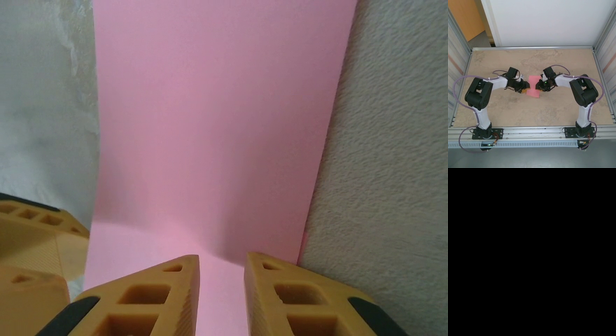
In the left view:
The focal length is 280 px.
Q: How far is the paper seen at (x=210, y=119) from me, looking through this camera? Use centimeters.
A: 8.6cm.
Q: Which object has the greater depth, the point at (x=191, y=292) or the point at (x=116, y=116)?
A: The point at (x=116, y=116).
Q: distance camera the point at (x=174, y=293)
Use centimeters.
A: 6.6cm.
